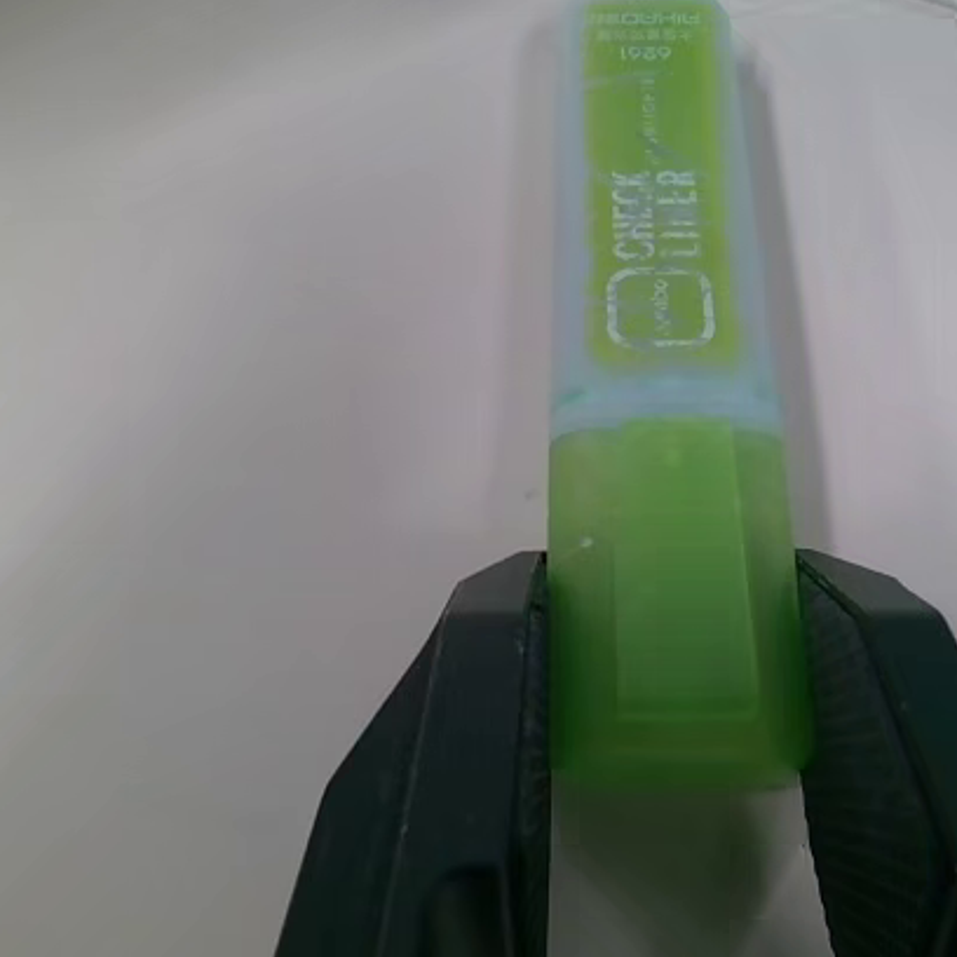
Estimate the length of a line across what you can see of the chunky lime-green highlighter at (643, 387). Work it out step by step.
Real size ≈ 2.2 cm
Opposite edges: (556, 389), (771, 385)
Apparent size = √((771 - 556)² + (389 - 385)²) = 215 px
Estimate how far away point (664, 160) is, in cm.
10.9
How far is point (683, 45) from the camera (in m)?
0.118
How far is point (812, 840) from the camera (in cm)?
8.1
